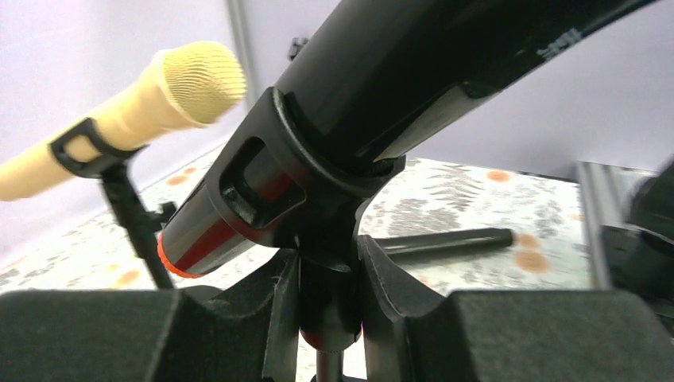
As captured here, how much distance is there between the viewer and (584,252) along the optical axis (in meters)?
0.43

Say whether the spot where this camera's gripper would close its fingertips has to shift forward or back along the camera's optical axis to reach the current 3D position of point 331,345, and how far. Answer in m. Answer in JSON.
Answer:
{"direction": "back", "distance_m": 0.030}

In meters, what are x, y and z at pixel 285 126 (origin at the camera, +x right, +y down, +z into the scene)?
(-0.013, -0.017, 0.084)

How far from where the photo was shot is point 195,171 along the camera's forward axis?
67.6 cm

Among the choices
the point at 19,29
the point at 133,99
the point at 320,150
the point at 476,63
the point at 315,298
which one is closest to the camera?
the point at 476,63

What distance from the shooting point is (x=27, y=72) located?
0.47 metres

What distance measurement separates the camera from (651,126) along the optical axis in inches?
21.92

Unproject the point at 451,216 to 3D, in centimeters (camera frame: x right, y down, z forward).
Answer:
(16.7, 3.3, 50.7)

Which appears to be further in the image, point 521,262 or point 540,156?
point 540,156

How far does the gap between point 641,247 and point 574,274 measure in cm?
7.1

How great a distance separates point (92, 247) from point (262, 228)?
518 mm

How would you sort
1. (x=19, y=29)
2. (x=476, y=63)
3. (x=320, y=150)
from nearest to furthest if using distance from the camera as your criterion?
(x=476, y=63)
(x=320, y=150)
(x=19, y=29)

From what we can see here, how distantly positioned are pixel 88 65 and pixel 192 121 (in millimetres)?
477

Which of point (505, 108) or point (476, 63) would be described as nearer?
point (476, 63)

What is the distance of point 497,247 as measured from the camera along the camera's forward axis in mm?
429

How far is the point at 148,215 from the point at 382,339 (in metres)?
0.27

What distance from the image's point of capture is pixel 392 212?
52.6 cm

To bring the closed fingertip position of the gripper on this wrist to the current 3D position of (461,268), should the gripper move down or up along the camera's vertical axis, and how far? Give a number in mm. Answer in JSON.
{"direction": "down", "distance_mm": 72}

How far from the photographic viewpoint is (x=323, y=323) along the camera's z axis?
0.376ft

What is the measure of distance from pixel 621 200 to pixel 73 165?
676mm

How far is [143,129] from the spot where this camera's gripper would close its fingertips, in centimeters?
15.1

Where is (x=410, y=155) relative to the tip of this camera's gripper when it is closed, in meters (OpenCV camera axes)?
(0.146, -0.097, 0.536)

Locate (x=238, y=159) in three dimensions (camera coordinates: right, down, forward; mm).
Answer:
(-29, -10, 99)

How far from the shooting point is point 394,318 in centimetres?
6.0

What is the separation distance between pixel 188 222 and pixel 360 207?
0.228 ft

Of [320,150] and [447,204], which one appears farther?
[447,204]

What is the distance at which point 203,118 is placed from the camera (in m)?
0.20
